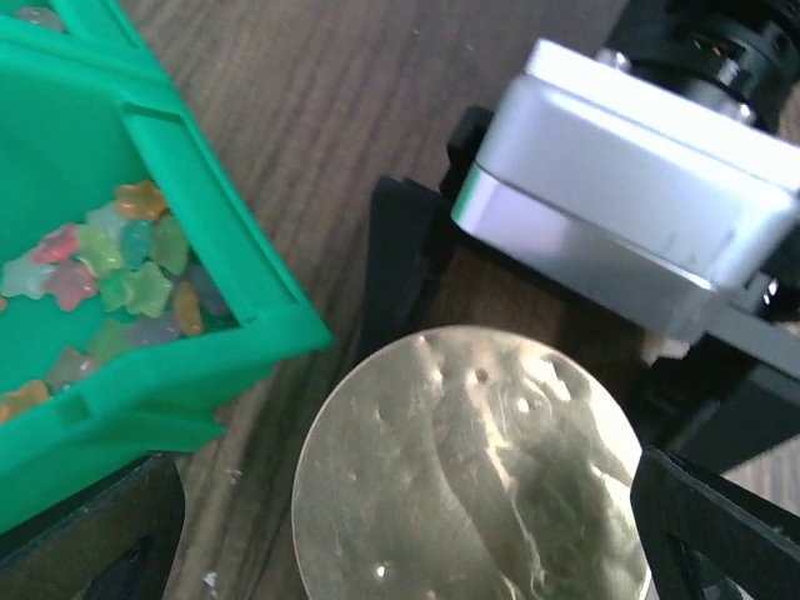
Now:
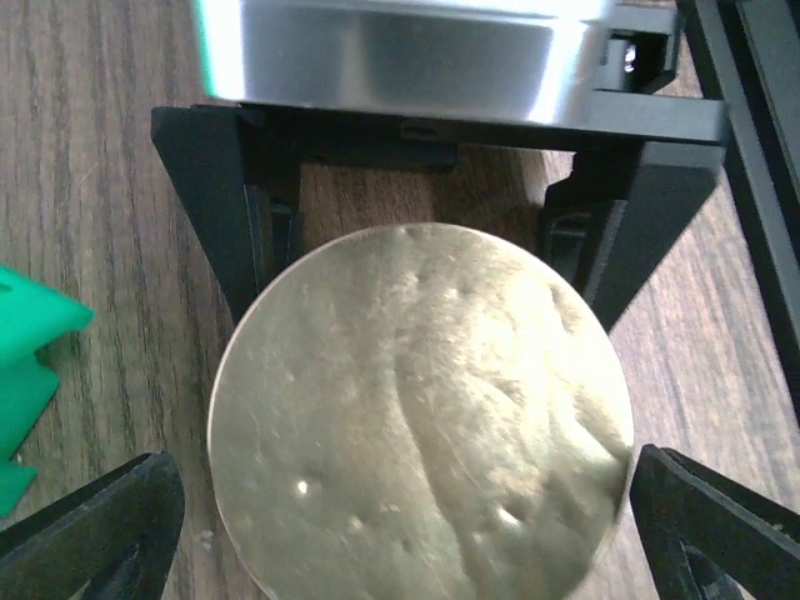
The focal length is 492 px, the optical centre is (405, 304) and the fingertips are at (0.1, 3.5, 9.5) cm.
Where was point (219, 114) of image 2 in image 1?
[425, 199]
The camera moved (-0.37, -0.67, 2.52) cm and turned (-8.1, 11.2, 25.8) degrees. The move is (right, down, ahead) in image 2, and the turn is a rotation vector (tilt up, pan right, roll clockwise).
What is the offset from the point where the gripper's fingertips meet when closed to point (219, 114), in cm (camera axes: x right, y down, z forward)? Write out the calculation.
Match in image 1: (425, 199)
Lens distortion: too large to triangulate
Estimated depth ≈ 10.2 cm
Right of the camera = (x − centre x) × depth ÷ focal length = (219 − 405) × 10.2 ÷ 492 = -3.9 cm
Down from the camera = (y − centre y) × depth ÷ focal length = (114 − 304) × 10.2 ÷ 492 = -3.9 cm
From the fingertips = (right, down, depth) − fingertips = (-3.9, -3.9, 10.2) − (0.1, 3.5, 9.5) = (-4.0, -7.4, 0.7) cm
Is that point where the fingertips would close? no
